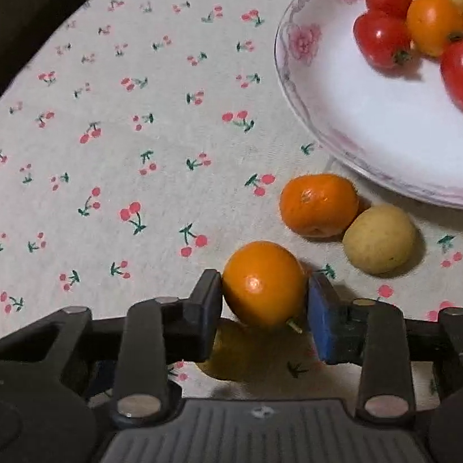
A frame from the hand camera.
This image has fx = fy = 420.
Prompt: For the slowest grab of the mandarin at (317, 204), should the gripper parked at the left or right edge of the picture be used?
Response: Left.

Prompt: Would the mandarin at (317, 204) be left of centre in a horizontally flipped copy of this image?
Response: Yes.

